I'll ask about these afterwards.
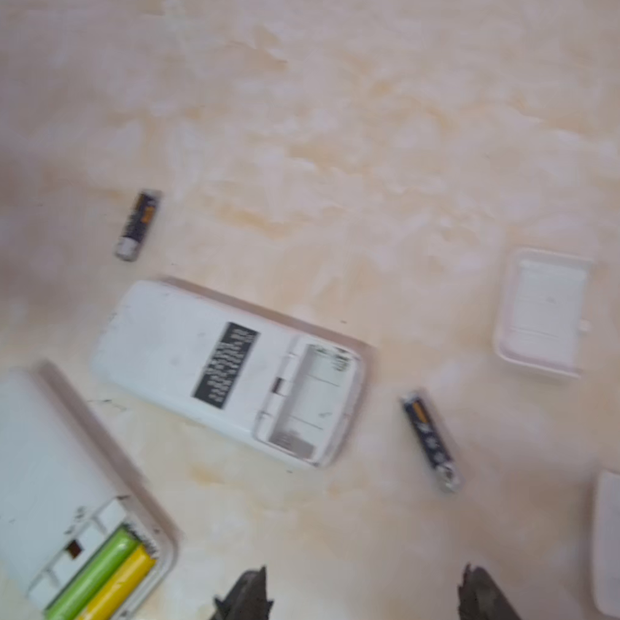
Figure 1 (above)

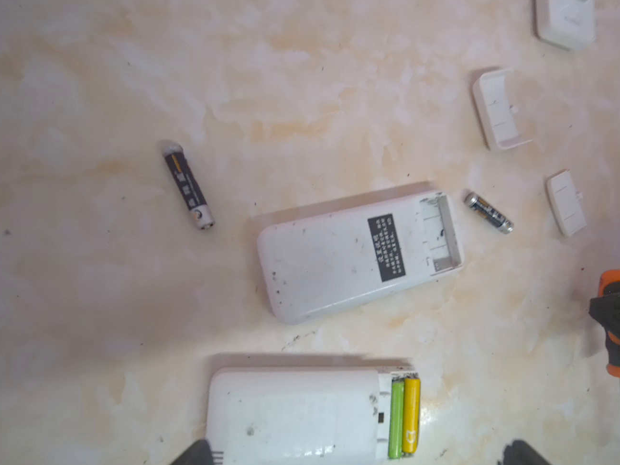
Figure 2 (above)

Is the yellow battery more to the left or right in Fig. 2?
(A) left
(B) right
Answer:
(B) right
